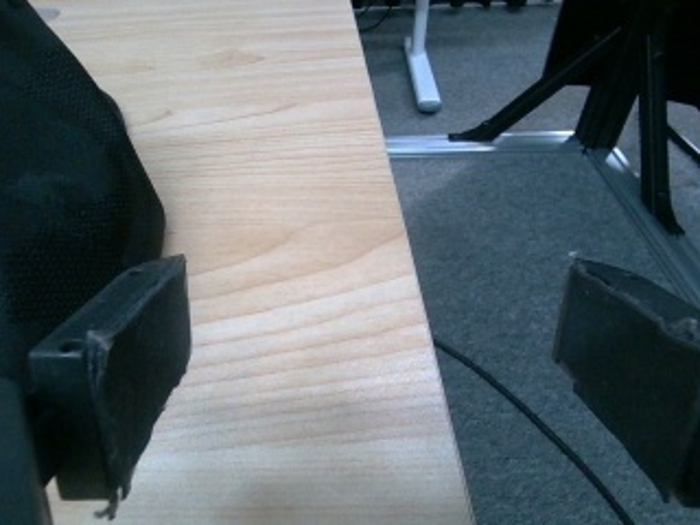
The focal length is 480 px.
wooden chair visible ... No
